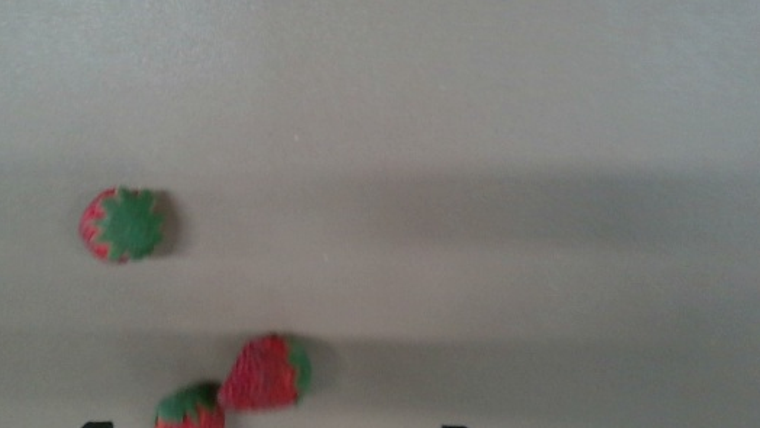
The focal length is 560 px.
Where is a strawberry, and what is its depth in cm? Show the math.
Position in the image: (269, 376)
Edge pixels: (229, 372), (309, 372)
Size in the image = 309 − 229 = 80 px
Physical size ≈ 3.4 cm
Distance = focal length × physical size ÷ size in the image = 560 × 3.4 ÷ 80 = 23.8 cm
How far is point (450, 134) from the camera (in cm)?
22.6
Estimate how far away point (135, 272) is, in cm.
24.8
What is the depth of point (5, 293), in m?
0.25
